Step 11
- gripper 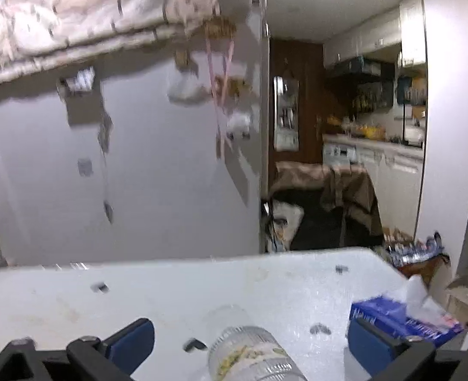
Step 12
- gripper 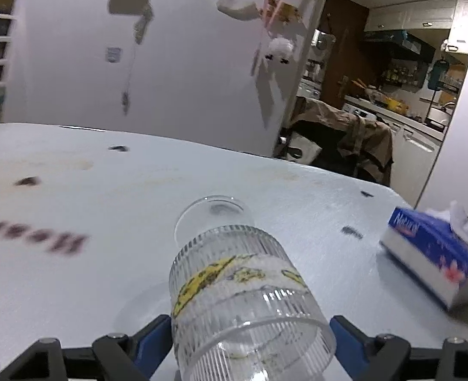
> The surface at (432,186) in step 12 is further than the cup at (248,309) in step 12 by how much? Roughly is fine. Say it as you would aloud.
one hundred fifty-two centimetres
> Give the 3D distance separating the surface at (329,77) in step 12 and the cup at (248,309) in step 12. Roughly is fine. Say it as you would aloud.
three hundred forty centimetres
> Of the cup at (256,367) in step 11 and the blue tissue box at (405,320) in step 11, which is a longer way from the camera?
the blue tissue box
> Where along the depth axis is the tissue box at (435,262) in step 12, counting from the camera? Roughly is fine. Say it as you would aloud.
twenty-six centimetres
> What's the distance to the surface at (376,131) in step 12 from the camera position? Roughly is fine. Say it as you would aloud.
one hundred fourteen centimetres
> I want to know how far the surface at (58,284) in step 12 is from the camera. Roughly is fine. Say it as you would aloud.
nineteen centimetres
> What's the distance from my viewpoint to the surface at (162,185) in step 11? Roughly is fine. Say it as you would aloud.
one hundred fifteen centimetres
